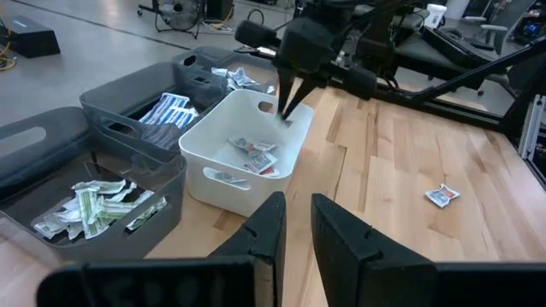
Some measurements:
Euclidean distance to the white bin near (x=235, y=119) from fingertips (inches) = 12
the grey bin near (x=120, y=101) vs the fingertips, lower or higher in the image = higher
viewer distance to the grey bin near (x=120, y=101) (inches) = 15
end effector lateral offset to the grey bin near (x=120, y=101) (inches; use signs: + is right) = -9
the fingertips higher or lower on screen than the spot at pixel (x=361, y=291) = higher
